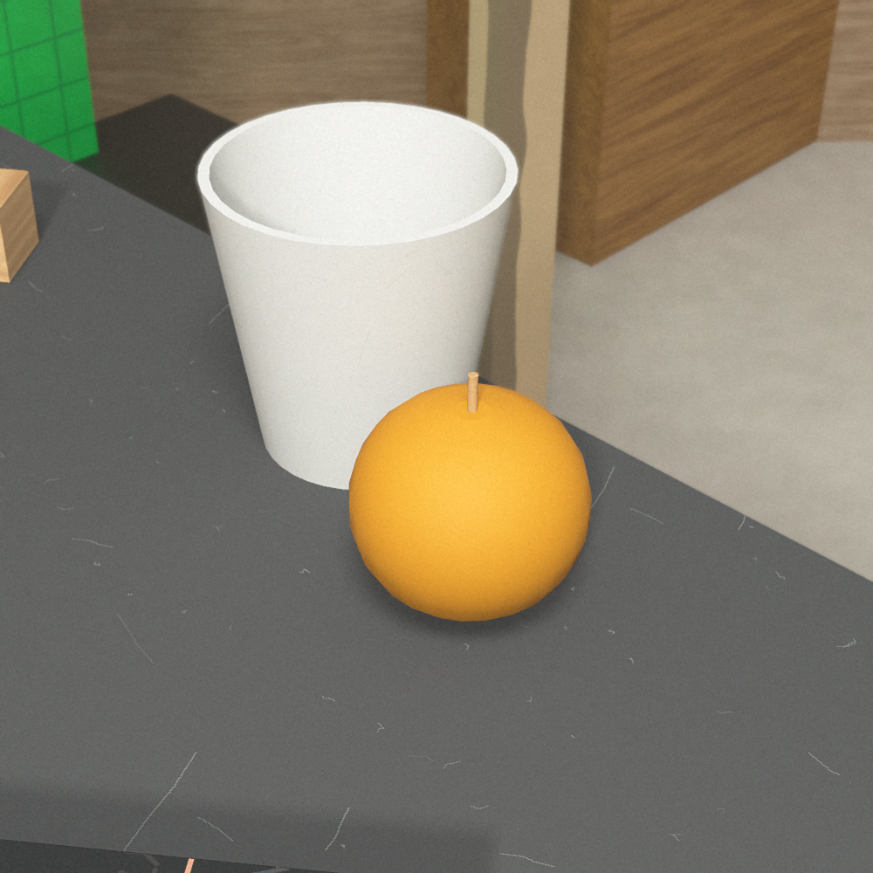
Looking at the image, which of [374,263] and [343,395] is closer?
[374,263]

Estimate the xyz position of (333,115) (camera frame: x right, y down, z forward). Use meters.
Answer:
(-0.029, -0.092, 0.469)

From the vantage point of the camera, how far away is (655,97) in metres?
2.290

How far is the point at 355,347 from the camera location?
1.395ft

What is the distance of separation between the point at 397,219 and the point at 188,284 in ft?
0.338

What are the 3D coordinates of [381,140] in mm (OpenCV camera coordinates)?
(-16, -86, 473)

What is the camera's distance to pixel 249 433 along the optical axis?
0.484 metres

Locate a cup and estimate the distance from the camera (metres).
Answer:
(354,298), 0.414 metres

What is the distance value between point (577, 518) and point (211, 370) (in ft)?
0.526

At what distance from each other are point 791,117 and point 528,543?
2342 mm

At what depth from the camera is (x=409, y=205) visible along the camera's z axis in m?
0.480

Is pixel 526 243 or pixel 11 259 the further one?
pixel 526 243

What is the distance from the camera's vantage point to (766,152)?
2.591 meters

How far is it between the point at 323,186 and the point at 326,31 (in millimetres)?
2120

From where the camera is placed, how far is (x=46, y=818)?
36.4cm

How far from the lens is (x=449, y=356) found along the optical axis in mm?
441

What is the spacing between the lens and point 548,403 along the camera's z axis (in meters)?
2.074

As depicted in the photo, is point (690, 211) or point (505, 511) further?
point (690, 211)
